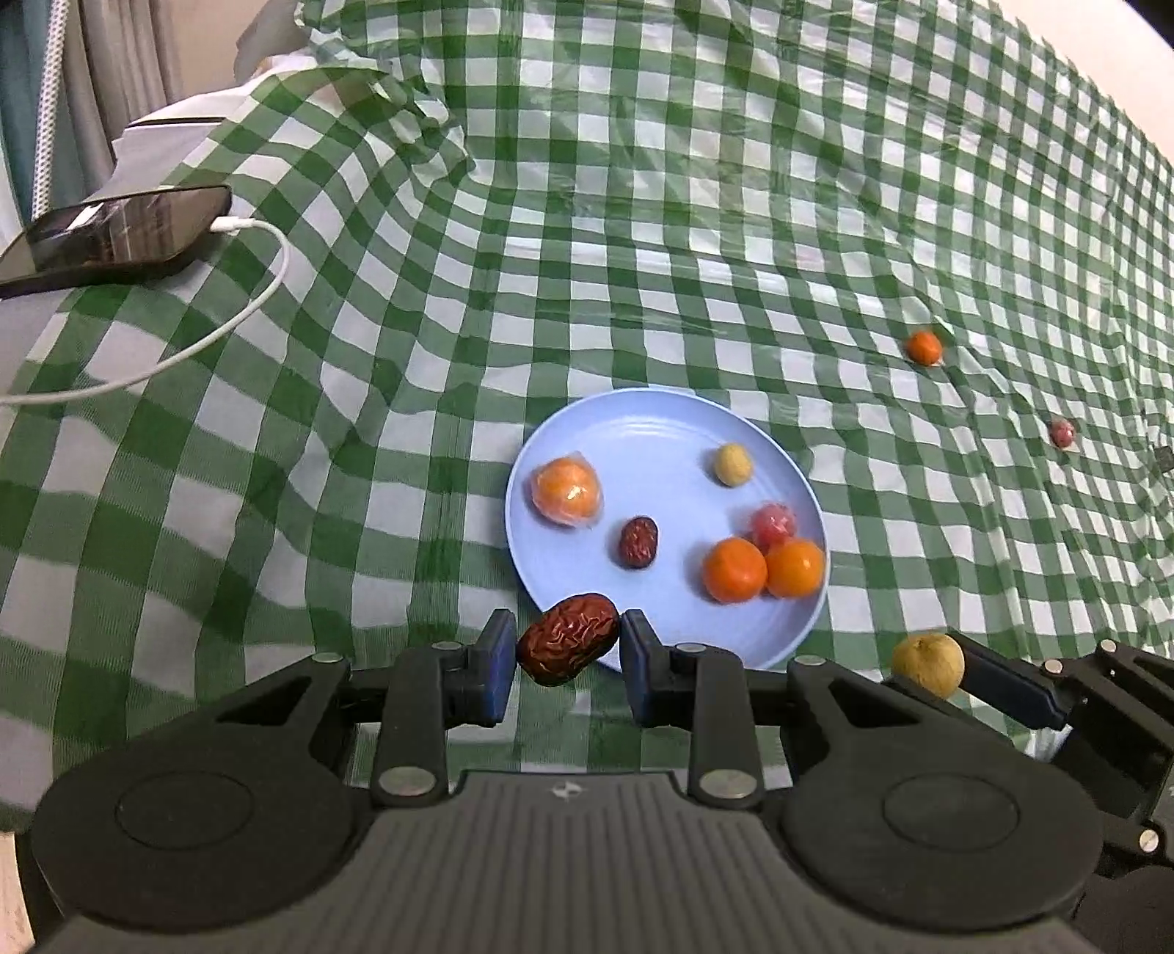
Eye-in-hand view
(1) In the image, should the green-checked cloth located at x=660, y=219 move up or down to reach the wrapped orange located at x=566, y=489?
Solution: down
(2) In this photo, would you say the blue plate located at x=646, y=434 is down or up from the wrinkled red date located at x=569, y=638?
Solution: up
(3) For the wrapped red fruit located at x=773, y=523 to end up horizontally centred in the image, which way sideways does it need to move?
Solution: left
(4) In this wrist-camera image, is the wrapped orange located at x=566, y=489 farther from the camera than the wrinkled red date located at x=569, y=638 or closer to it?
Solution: farther
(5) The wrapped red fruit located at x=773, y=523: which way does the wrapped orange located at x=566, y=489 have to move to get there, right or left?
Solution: right
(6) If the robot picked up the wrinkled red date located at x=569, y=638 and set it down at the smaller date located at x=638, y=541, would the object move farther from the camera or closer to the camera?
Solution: farther
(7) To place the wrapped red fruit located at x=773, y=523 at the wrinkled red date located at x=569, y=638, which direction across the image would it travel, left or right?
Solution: left
